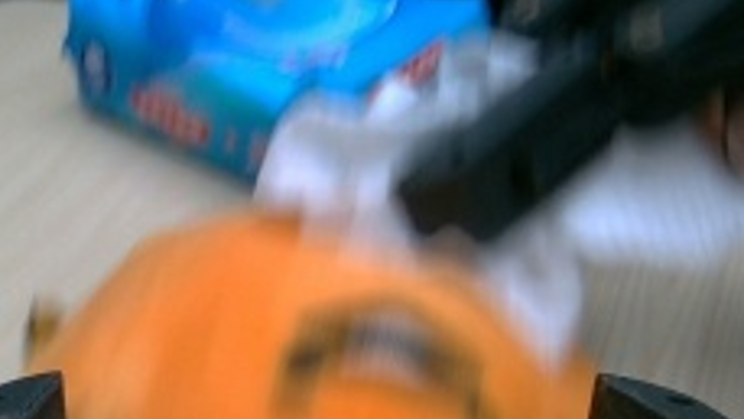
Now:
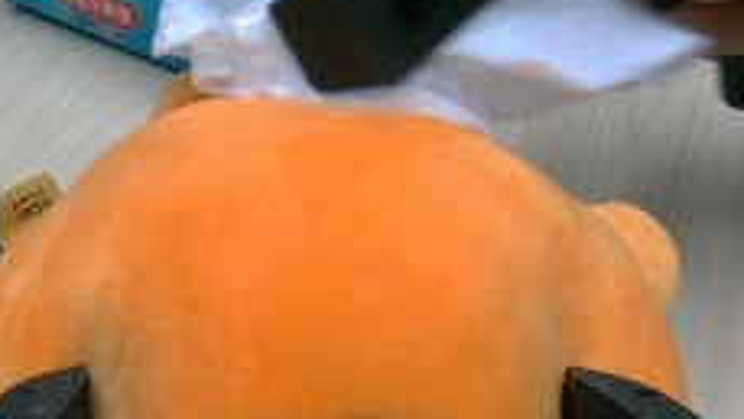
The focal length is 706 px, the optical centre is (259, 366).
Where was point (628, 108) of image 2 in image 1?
hidden
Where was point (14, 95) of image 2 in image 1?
[89, 198]
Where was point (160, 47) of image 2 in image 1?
[261, 204]
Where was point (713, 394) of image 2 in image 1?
out of view
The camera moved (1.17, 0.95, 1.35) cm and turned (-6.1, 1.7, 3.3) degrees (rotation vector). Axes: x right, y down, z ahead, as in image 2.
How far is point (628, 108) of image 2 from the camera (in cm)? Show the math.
In image 1: hidden, so can't triangulate
Depth ≈ 26.3 cm
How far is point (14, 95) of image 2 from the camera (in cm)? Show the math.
In image 1: (89, 198)
Lens distortion: small
Without the rotation = (89, 198) rotated by (6.1, -1.7, -3.3) degrees = (49, 126)
Parallax in x = 49 − 14 = 35 px
Pixels from centre = 49 − 259 = -210 px
Depth = (focal length × move right − pixels from centre × move ahead) / parallax = (706 × 1.17 − (-210) × 1.35) / 35 = (826.02 − (-283.5)) / 35 = 1109.52 / 35 = 31.7 cm
